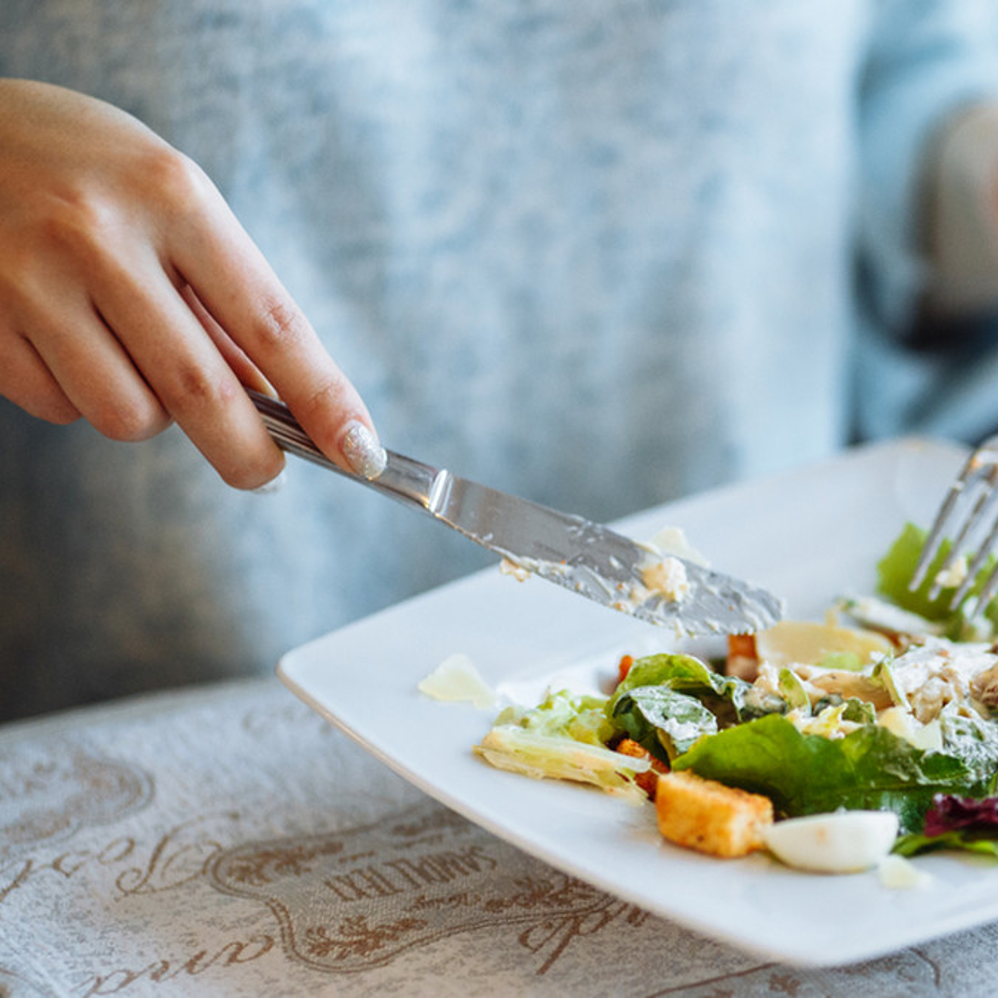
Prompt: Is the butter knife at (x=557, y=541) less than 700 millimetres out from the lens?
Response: yep

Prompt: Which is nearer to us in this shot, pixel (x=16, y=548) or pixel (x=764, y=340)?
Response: pixel (x=16, y=548)

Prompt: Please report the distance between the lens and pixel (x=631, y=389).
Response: 775 millimetres

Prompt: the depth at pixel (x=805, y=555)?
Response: 564 millimetres

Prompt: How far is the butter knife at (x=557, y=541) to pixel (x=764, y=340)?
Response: 355 millimetres

